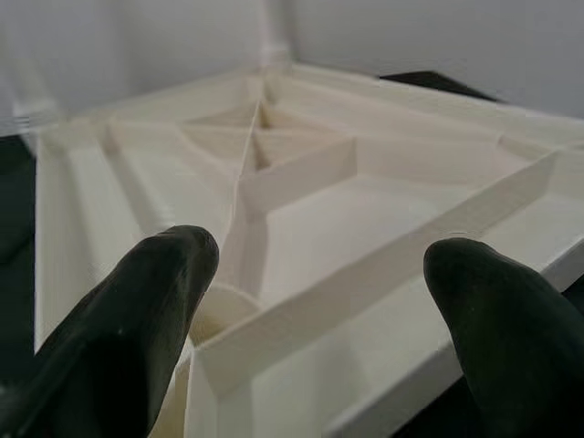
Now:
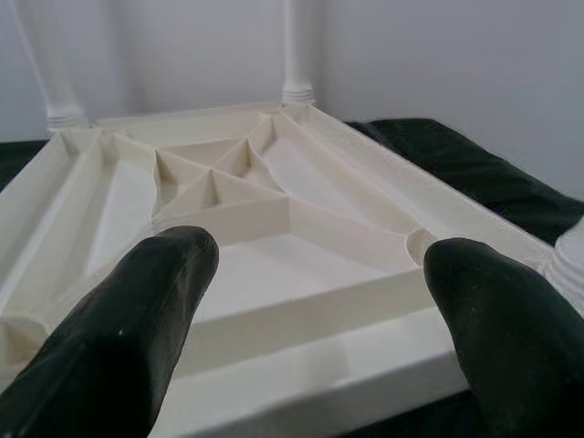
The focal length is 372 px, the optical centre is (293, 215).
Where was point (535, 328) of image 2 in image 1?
on the gripper
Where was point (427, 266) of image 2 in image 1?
on the gripper
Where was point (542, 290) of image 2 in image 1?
on the gripper
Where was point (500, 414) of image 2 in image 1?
on the gripper
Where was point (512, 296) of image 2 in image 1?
on the gripper
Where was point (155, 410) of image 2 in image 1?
on the gripper
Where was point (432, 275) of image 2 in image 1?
on the gripper
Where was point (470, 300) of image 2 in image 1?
on the gripper
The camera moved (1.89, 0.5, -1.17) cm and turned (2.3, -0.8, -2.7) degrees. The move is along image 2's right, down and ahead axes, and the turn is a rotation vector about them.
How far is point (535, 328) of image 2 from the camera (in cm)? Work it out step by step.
In image 1: it moves with the camera, so can't triangulate
Estimated depth: about 6.5 cm
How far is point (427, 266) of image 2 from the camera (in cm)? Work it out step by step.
In image 1: it moves with the camera, so can't triangulate
Estimated depth: about 10.0 cm
